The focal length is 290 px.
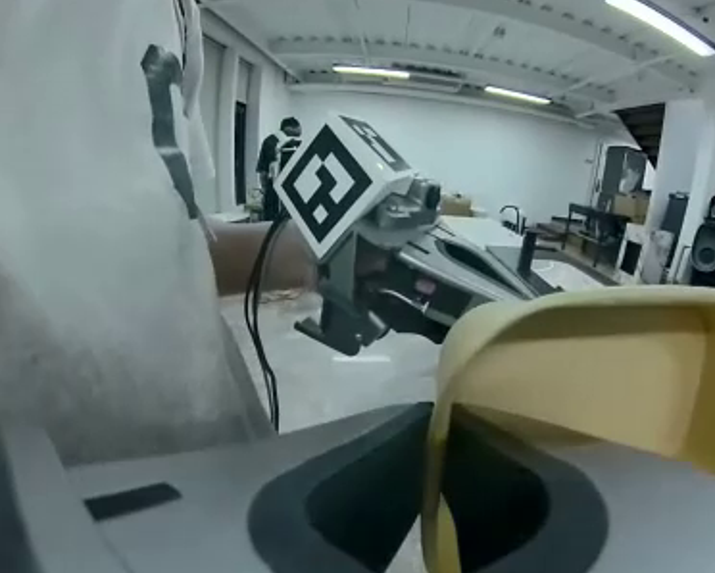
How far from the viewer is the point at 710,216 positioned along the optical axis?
141.6 centimetres

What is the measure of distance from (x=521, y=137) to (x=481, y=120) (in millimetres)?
795

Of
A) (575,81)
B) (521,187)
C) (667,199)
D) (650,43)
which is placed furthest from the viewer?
(521,187)

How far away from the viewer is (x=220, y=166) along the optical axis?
11.573ft

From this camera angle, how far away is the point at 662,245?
7.297ft

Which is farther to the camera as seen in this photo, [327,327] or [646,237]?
[646,237]

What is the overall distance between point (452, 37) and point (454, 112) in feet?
4.749

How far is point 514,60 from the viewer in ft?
9.872

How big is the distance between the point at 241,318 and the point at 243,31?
11.422 ft

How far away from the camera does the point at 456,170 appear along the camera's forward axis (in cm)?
451.2

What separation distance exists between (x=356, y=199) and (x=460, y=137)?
16.716ft

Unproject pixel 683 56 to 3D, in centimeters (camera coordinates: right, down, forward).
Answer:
(325.0, -244.3, 125.3)

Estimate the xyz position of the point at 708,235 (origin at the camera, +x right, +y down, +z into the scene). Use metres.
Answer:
(3.217, -0.405, 1.451)

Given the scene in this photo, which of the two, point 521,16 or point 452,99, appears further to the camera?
point 452,99

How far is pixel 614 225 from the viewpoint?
3163mm

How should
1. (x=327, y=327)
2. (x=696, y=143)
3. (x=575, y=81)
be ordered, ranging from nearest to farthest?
(x=327, y=327)
(x=696, y=143)
(x=575, y=81)

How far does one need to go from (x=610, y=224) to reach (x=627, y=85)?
2171mm

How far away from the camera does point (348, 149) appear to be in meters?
0.161

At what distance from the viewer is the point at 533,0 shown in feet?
5.320

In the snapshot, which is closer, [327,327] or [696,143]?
[327,327]

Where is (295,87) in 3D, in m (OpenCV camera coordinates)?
(-1.225, -3.302, 4.438)

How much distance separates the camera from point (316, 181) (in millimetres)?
177
